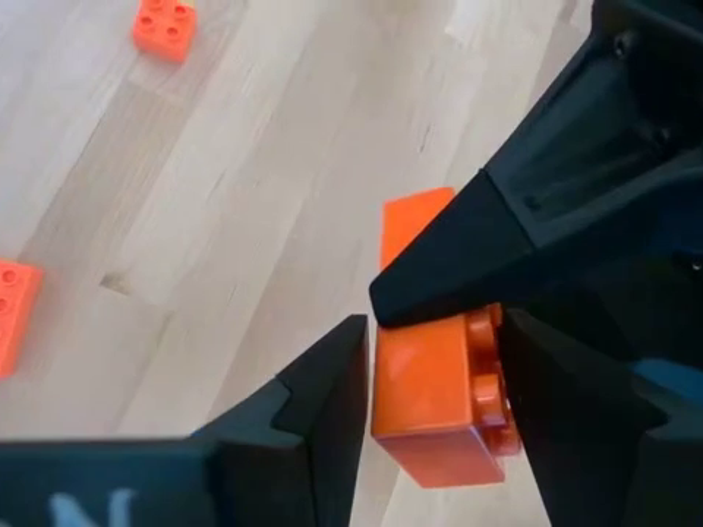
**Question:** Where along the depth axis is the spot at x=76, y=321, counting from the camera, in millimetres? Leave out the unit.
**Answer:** 304

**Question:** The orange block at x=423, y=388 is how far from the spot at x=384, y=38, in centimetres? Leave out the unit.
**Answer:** 35.2

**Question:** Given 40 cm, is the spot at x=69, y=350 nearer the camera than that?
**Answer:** Yep.

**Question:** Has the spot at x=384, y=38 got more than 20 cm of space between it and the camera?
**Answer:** Yep.

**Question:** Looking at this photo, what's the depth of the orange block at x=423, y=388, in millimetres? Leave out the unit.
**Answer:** 91

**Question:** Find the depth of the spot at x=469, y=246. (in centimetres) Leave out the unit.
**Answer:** 9.4

